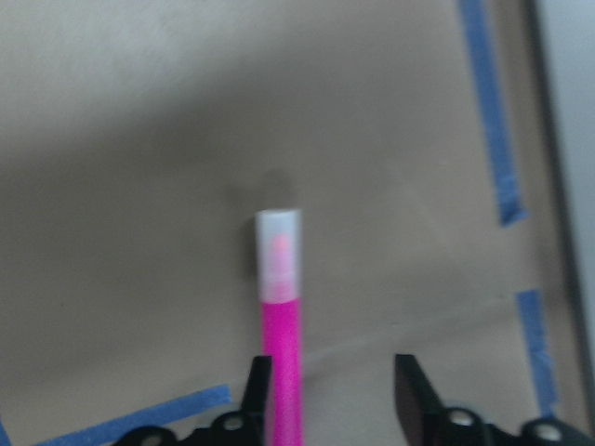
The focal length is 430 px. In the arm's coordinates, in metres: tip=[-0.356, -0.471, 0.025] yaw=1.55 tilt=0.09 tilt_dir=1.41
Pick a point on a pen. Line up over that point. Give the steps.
Pen: pixel (282, 325)
Going straight down, the gripper lands at: (322, 344)
Gap right in the image ≈ -0.017 m
Gap up in the image ≈ 0.014 m
Image right, in the arm's axes = (cos(yaw), sin(yaw)) = (cos(1.55), sin(1.55)) = (0.021, 1.000)
Image up, in the arm's axes = (-sin(yaw), cos(yaw)) = (-1.000, 0.021)
Move = gap right × image right + gap up × image up = -0.017 × (0.021, 1.000) + 0.014 × (-1.000, 0.021) = (-0.014, -0.017) m
Goal = tip + move = (-0.356, -0.471) + (-0.014, -0.017) = (-0.370, -0.488) m
Distance to move = √((-0.014)² + (-0.017)²) = 0.022 m
Lined up before moving (within 0.02 m)? 0.022 ≥ 0.02, so no
